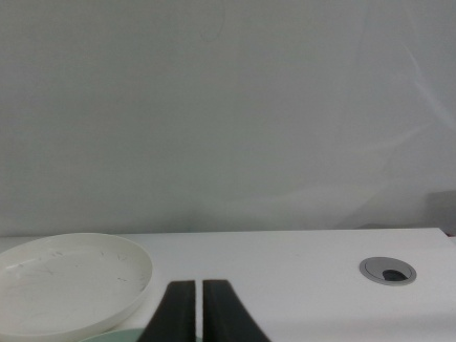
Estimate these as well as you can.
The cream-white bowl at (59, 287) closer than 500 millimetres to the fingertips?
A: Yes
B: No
A
